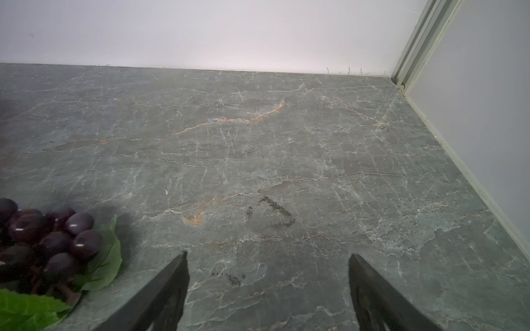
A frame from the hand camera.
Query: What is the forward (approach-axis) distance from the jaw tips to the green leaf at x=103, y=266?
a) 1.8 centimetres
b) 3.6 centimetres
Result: b)
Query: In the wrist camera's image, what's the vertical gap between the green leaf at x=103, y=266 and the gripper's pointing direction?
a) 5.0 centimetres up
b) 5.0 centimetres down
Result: b)
